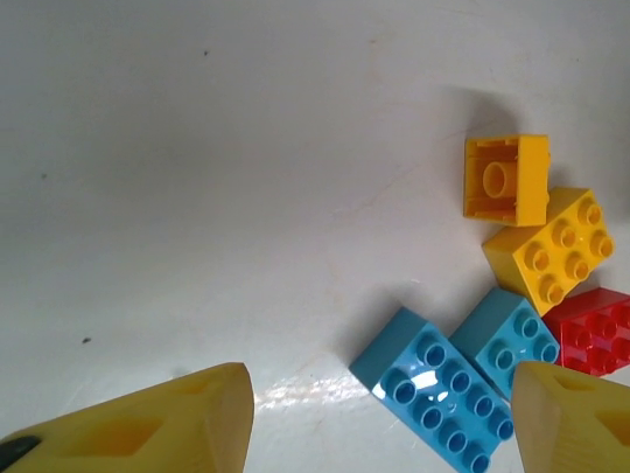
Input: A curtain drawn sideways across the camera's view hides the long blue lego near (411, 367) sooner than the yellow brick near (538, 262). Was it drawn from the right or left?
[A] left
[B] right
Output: A
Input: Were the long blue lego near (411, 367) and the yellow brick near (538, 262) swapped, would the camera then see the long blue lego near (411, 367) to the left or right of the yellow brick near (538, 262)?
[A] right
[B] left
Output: A
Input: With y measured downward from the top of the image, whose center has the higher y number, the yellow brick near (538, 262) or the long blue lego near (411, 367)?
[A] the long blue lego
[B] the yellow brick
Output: A
